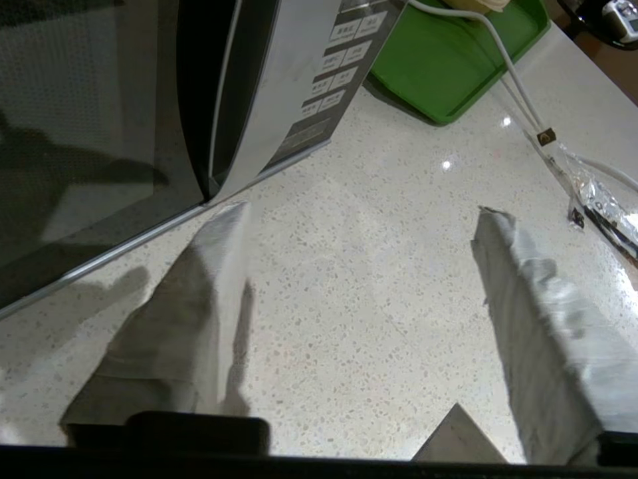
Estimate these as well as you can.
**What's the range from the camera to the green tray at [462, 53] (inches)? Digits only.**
19.8

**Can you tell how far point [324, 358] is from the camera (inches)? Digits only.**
12.2

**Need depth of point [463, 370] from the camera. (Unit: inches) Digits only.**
13.4

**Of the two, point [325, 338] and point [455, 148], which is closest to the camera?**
point [325, 338]

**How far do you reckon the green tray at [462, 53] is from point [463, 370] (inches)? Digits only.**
14.5

